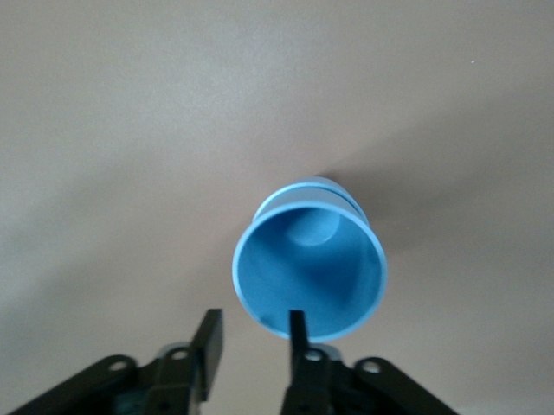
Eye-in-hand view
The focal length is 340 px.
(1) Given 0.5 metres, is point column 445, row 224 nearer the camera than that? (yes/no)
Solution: yes
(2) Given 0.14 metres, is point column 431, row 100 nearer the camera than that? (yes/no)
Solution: no
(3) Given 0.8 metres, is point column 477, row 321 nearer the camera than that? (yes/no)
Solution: yes
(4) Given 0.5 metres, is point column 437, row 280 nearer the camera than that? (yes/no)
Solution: yes
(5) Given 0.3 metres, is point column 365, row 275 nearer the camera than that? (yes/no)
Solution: yes
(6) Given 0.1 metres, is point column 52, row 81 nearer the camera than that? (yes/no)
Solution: no
